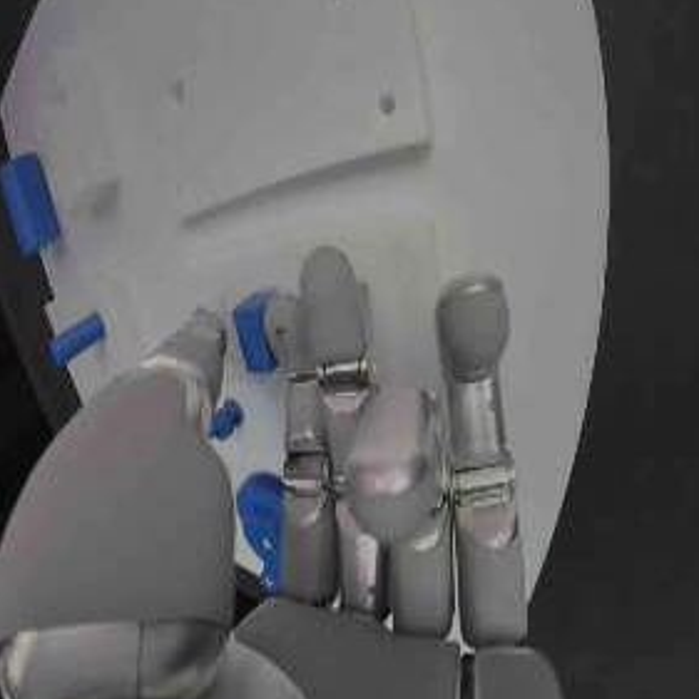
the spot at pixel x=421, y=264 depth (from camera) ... 108mm
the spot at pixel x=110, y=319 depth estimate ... 190mm
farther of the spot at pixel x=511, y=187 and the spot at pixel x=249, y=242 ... the spot at pixel x=249, y=242
